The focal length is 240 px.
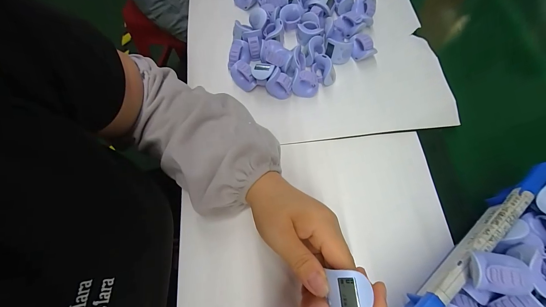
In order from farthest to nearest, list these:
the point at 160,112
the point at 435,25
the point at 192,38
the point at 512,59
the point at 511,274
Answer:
1. the point at 435,25
2. the point at 512,59
3. the point at 192,38
4. the point at 160,112
5. the point at 511,274

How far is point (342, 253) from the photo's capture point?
19.4cm

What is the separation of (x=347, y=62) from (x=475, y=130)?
5.461 feet

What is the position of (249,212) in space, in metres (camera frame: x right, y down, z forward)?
(-0.028, 0.071, 0.290)

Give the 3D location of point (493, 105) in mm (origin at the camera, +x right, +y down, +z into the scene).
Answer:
(1293, -284, 1422)

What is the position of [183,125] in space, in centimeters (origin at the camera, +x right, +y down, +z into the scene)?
(-9.4, -2.9, 25.4)

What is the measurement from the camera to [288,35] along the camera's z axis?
1.268 ft

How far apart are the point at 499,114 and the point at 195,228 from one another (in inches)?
72.01

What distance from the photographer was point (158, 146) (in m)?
0.275

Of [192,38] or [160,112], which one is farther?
[192,38]

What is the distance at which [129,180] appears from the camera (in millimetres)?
302

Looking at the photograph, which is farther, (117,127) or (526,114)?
(526,114)

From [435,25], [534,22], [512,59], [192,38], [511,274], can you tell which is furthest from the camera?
[435,25]

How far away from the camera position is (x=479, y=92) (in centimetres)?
145.8

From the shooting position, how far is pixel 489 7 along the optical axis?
1.250m

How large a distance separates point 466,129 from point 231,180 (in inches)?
73.99

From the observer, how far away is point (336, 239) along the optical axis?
0.198m

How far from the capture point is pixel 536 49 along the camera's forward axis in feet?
3.952

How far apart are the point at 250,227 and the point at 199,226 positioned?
5.9 centimetres

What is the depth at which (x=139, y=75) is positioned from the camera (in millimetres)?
265

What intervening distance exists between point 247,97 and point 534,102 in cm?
169.2

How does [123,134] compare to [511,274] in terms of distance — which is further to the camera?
[123,134]

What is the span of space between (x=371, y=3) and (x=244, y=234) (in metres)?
0.382
